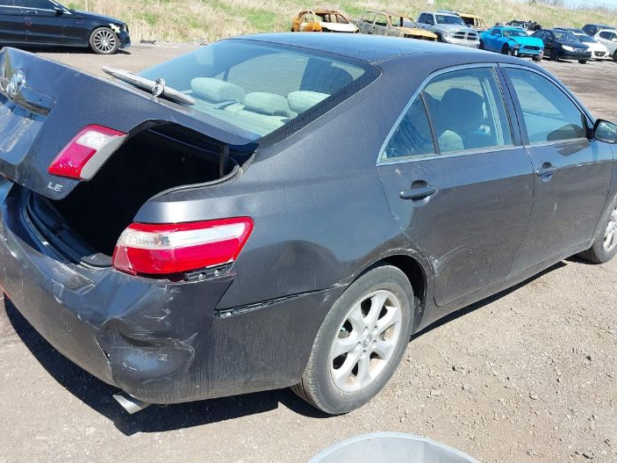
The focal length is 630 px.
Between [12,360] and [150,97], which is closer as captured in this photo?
[150,97]

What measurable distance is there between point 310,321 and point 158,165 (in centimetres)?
121

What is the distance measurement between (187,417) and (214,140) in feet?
4.54

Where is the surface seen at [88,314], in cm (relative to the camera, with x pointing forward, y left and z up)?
(247, 85, -32)

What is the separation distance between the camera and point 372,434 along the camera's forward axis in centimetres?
220

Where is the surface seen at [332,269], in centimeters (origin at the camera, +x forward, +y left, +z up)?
(269, -10, -16)

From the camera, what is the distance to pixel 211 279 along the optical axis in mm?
2370

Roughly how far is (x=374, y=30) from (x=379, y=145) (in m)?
24.8

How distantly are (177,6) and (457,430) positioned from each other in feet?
96.0

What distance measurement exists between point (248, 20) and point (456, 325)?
28507 mm

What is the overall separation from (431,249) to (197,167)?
1238 millimetres

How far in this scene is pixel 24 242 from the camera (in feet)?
9.47

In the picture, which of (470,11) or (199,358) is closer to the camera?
(199,358)

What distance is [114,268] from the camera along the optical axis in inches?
96.8

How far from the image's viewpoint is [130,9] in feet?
89.5

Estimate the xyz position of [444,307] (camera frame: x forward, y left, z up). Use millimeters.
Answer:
(3523, -759, -421)

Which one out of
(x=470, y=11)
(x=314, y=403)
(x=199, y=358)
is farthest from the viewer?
(x=470, y=11)

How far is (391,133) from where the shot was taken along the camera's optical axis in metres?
3.00

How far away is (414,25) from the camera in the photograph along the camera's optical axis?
27.7 meters

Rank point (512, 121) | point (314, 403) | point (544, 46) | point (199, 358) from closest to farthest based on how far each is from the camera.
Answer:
point (199, 358)
point (314, 403)
point (512, 121)
point (544, 46)

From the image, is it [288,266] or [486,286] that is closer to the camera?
[288,266]

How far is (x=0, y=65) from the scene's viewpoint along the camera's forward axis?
2.97 metres

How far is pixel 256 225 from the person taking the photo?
2.44 m
